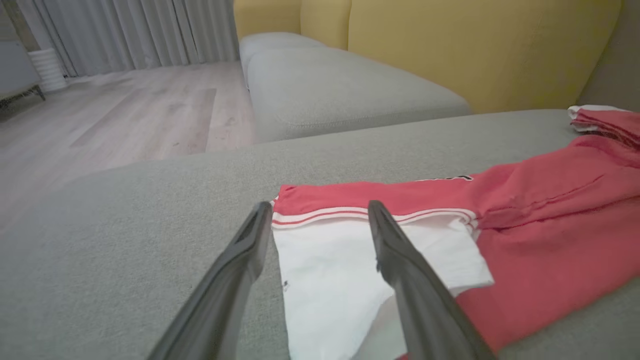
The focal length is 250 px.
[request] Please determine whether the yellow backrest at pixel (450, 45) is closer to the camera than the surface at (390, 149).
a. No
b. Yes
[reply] a
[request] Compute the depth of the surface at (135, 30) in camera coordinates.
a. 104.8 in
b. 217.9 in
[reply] a
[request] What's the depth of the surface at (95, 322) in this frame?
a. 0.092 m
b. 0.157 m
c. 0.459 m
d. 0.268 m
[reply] b
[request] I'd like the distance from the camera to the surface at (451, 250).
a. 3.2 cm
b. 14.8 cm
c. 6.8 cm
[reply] b
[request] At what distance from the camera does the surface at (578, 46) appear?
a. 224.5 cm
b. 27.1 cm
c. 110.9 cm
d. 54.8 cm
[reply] d
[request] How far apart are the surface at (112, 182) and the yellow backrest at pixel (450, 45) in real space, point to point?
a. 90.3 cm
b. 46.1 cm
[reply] a
